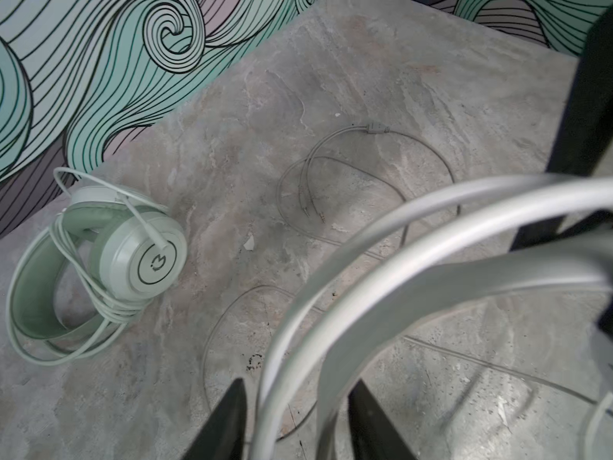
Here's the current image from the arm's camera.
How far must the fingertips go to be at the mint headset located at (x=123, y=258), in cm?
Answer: 24.7
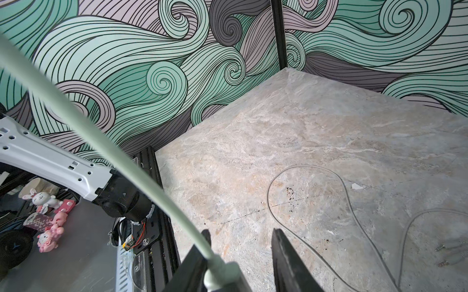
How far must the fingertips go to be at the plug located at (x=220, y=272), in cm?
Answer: 2.1
